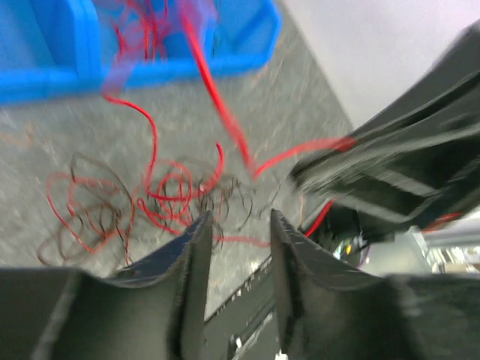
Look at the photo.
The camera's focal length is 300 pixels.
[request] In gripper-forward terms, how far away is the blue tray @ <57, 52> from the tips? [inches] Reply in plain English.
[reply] Depth-wise, along the approach, the blue tray @ <57, 52> lies in front of the fingers by 9.8 inches.
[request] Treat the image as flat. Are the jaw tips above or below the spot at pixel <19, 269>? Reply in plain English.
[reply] The jaw tips appear above the spot at pixel <19, 269> in the image.
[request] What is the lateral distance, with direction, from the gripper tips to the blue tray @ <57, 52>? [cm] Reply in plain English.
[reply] To line the gripper up with the blue tray @ <57, 52>, it needs to move 21.3 centimeters to the left.
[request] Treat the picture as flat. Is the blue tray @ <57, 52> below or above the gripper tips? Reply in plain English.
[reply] The blue tray @ <57, 52> appears above the gripper tips in the picture.
